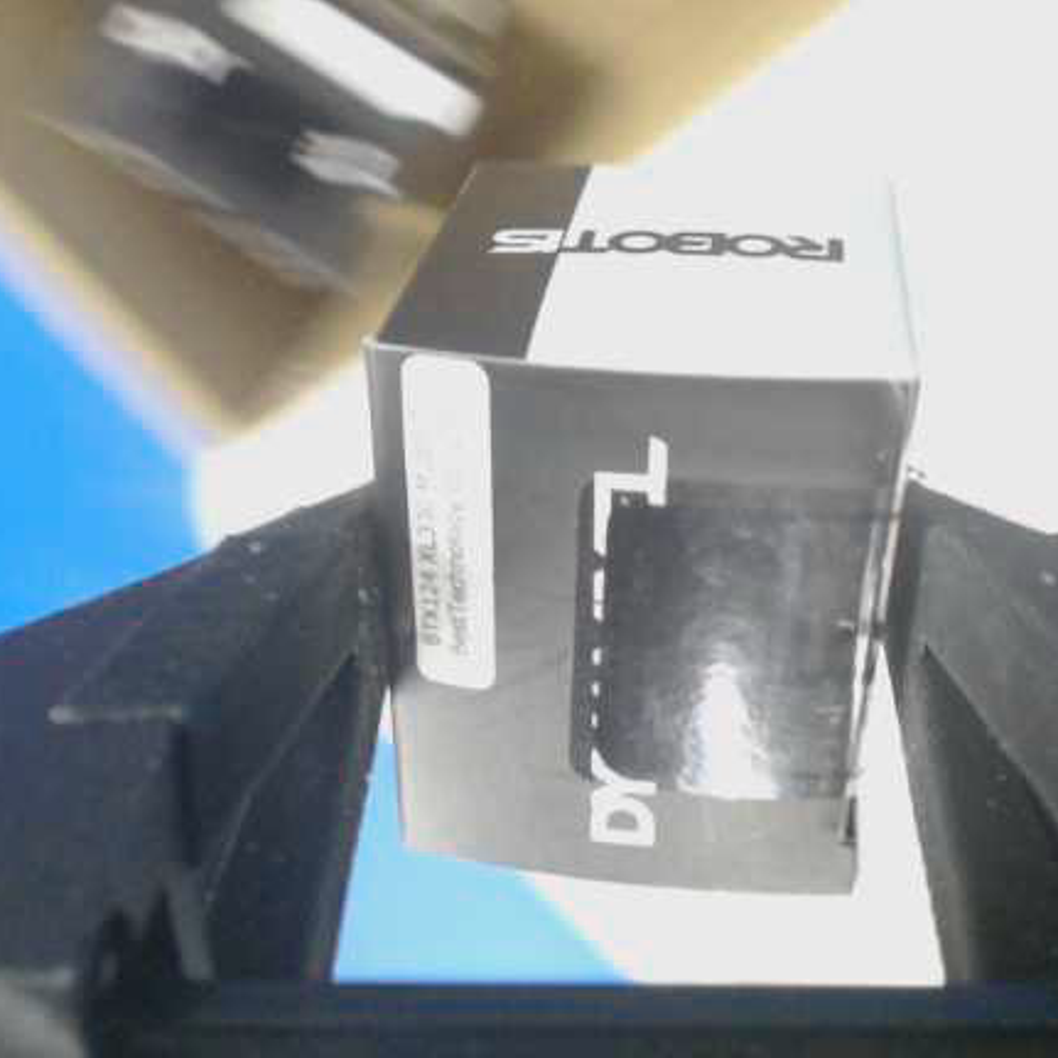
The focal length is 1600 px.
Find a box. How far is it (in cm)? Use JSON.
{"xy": [641, 381], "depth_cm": 12.2}
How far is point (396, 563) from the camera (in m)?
0.137
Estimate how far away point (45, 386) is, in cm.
37.0
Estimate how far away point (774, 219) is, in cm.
15.0
